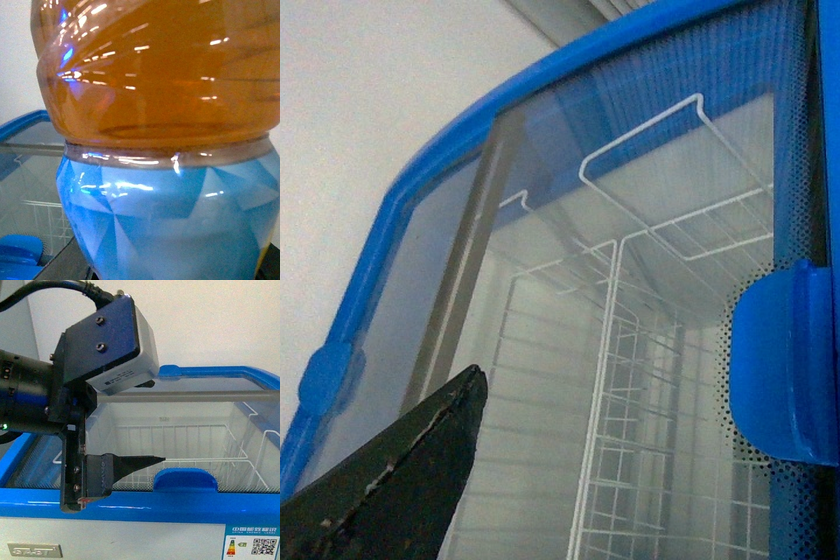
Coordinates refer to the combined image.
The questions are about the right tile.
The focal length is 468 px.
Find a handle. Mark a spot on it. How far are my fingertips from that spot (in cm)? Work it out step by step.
Where the fingertips would meet: pixel (670, 384), depth ≈ 10.2 cm
Handle: pixel (782, 363), depth ≈ 17.6 cm
Forward = object depth − fingertip depth = 17.6 − 10.2 = 7.4 cm
Right of the fingertips ≈ 4.9 cm
Down from the fingertips ≈ 0.8 cm
Distance = √(forward² + right² + down²) = √(7.4² + 4.9² + 0.8²) = 8.9 cm
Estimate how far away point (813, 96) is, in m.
0.241
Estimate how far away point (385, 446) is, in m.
0.073
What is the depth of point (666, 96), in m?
0.346
